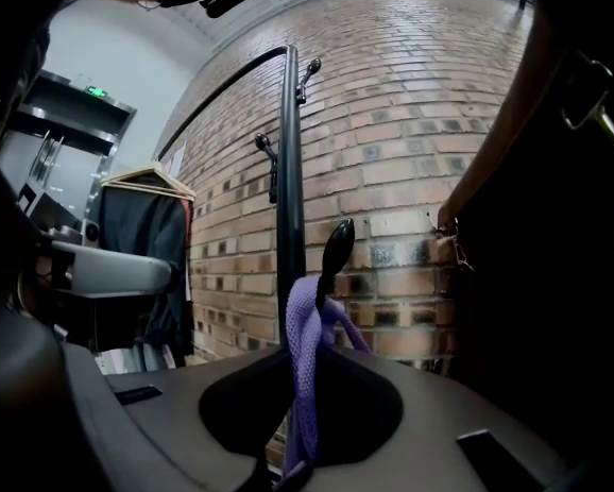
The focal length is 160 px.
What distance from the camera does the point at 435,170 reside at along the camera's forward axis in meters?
0.285

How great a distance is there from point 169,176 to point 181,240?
33.0 centimetres

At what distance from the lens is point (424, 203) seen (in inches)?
11.40

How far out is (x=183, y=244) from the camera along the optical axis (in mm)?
589

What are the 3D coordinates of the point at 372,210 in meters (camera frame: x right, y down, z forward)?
(0.143, -0.078, 0.336)

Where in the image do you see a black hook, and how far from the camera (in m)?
[338, 251], 0.112 m

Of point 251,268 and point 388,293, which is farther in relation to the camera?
point 251,268

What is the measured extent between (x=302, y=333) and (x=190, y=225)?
79.4 centimetres

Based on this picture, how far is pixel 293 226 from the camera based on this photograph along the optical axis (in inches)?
5.21

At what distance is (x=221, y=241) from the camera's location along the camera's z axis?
1.752ft

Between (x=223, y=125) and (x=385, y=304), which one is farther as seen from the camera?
(x=223, y=125)

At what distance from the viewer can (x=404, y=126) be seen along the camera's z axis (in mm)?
323

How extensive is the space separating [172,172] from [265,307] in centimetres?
123.6

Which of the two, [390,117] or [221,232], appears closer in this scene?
[390,117]

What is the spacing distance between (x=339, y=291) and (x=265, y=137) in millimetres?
313

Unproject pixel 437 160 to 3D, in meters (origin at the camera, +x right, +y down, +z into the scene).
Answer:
(0.293, -0.197, 0.284)

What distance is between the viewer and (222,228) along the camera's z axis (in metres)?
0.541

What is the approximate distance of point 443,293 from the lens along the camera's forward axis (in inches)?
9.90
